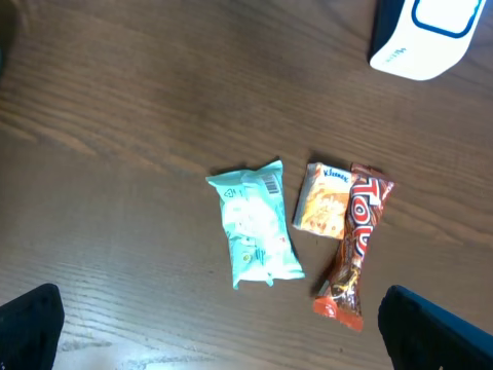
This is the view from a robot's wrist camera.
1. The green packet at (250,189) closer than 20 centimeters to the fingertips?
No.
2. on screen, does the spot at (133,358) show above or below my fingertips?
Below.
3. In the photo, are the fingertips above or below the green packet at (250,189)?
Below.
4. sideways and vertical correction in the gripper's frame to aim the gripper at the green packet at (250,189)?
Right: 3.1 centimeters, down: 8.1 centimeters.
